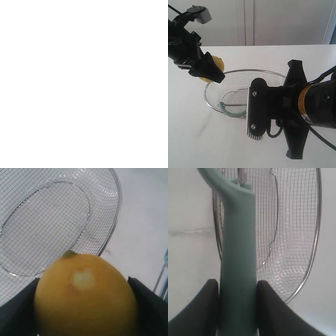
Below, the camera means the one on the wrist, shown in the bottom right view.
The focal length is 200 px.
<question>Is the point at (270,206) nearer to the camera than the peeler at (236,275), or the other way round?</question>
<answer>The peeler at (236,275).</answer>
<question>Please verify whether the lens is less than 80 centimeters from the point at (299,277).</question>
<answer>Yep.</answer>
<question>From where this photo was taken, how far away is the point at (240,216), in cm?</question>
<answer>Roughly 10.9 centimeters.</answer>
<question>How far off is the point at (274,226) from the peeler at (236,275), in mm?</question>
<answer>Roughly 288 millimeters.</answer>
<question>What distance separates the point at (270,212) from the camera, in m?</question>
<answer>Roughly 0.372 meters.</answer>
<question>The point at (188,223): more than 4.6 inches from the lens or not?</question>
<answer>Yep.</answer>
